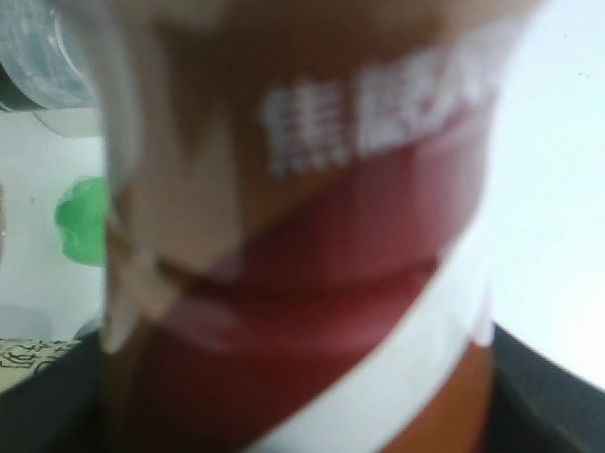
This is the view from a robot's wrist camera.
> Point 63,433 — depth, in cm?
That's 6.2 cm.
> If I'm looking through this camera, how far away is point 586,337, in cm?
About 45.1 cm.
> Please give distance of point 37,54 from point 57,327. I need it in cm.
That's roughly 18.9 cm.
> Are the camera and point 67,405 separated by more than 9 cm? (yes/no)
no
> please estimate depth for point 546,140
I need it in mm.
It's about 424 mm away.
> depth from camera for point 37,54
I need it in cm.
Approximately 15.9 cm.
